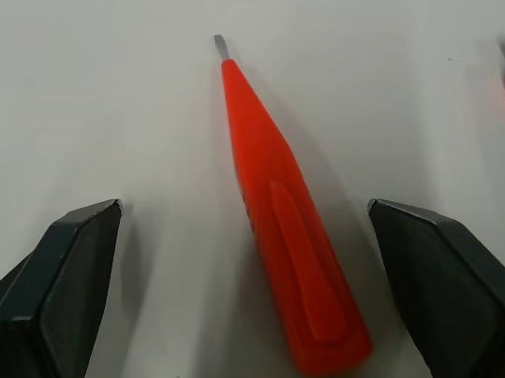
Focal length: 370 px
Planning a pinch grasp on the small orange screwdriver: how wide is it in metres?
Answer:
0.017 meters
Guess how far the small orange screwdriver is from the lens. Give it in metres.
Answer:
0.087 meters
